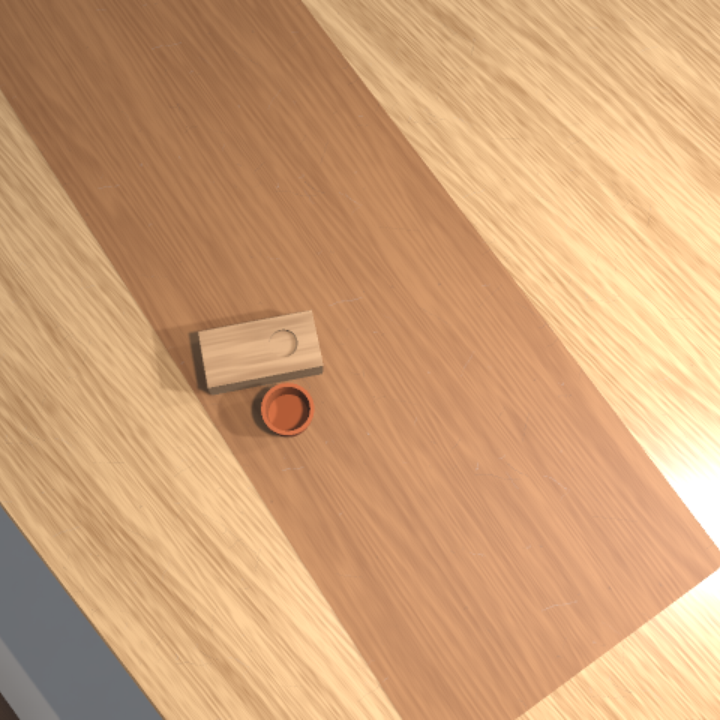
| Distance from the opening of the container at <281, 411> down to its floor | 0.7 inches |
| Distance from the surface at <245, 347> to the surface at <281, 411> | 2.0 inches |
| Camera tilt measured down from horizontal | 75° |
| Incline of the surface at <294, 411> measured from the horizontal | 0° |
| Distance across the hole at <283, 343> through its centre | 0.8 inches |
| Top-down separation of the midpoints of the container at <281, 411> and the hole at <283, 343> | 1.7 inches |
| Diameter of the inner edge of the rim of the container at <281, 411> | 1.2 inches |
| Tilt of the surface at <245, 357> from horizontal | 0° |
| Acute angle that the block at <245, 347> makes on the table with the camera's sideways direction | 12° |
